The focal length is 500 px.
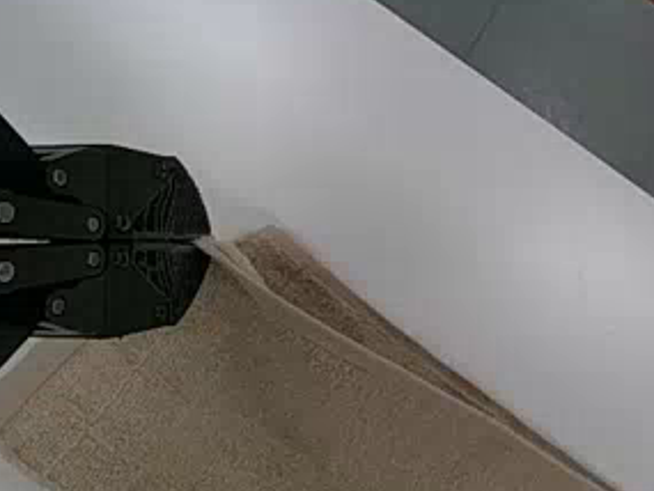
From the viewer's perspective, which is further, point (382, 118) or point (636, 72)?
point (636, 72)

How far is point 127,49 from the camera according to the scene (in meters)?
0.325

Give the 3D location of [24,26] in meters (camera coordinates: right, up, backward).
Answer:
(-0.180, 0.132, -0.314)

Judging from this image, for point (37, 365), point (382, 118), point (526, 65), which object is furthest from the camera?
point (526, 65)

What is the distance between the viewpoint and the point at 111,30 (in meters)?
0.325

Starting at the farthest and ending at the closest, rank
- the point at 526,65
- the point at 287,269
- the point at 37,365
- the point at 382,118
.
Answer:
the point at 526,65 → the point at 382,118 → the point at 287,269 → the point at 37,365

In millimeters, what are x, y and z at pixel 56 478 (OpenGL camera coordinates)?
(-131, -113, -255)

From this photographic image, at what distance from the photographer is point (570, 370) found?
1.112 feet

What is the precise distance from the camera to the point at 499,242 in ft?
1.154

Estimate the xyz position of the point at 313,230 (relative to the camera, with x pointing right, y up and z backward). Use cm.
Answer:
(-0.8, 1.0, -32.3)

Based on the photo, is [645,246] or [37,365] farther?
[645,246]

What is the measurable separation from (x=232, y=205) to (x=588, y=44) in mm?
1669

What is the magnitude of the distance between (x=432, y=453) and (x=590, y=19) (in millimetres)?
1777

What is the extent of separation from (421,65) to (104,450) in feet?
1.061

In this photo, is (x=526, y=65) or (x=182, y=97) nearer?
(x=182, y=97)

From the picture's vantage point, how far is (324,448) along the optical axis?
0.279 m

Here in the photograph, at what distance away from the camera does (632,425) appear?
0.339 m

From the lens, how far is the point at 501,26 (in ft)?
4.825

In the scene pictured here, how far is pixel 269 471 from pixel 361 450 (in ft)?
0.169

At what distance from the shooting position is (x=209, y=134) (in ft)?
1.061

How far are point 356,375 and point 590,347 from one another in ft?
0.609

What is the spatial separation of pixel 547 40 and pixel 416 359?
154.3 centimetres

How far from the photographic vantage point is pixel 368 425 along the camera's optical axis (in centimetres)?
28.5
